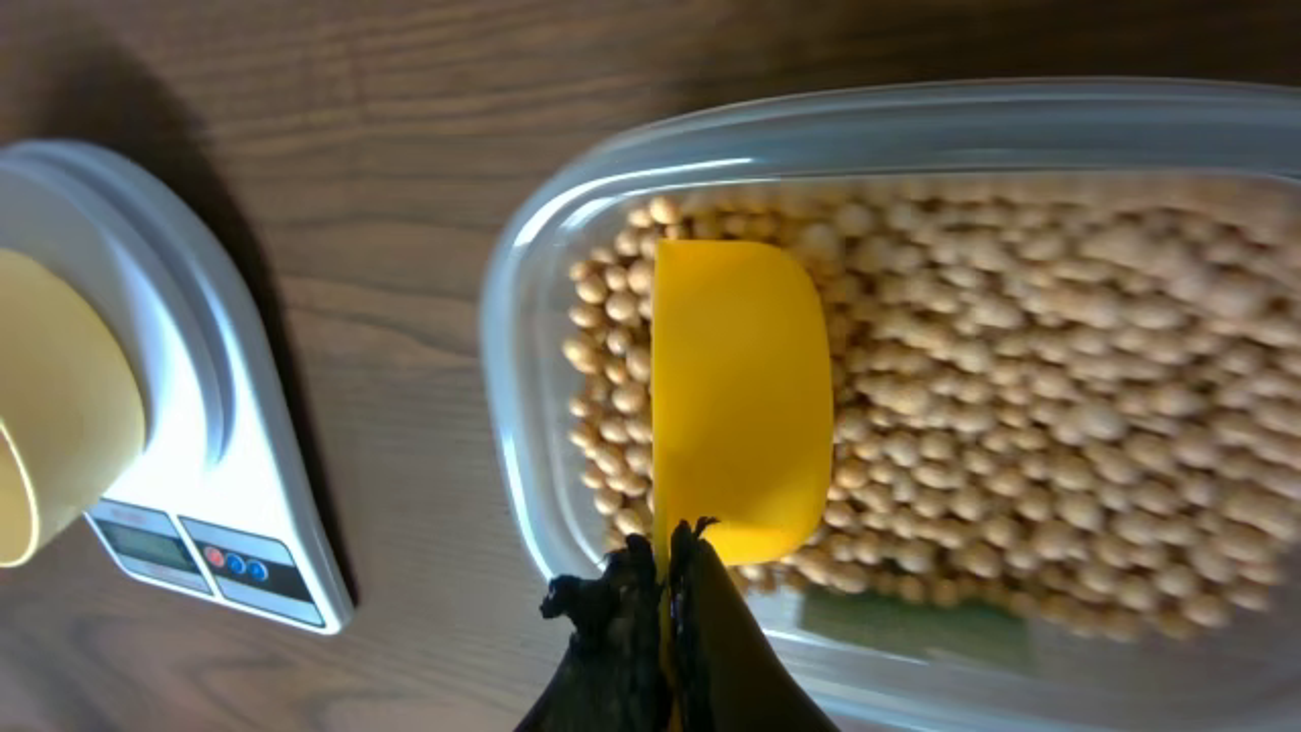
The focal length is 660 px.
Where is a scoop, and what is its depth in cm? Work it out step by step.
Location: (738, 326)
Endpoints: (742, 242), (742, 562)
Size in pixels = 562 - 242 = 320 px
Physical size ~ 5.9 cm
Depth = focal length * physical size / size in pixels = 660 * 5.9 / 320 = 12.2 cm
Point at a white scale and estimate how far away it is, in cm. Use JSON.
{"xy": [206, 521], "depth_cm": 29.3}
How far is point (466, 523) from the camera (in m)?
0.265
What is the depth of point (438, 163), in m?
0.209
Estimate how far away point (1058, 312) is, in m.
0.125
